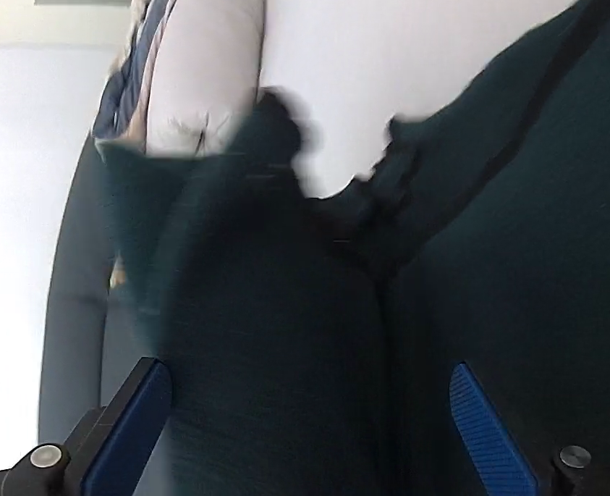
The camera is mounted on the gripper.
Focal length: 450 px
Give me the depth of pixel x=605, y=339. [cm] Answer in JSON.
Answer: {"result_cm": 12.2}
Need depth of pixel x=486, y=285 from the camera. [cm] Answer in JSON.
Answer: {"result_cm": 17.6}
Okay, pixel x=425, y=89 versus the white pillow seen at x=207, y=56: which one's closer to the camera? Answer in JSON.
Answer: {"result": "pixel x=425, y=89"}
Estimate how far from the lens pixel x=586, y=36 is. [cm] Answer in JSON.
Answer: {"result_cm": 13.6}
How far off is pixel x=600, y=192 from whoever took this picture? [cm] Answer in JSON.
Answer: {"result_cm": 13.1}
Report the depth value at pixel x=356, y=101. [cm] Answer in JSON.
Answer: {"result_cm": 39.6}
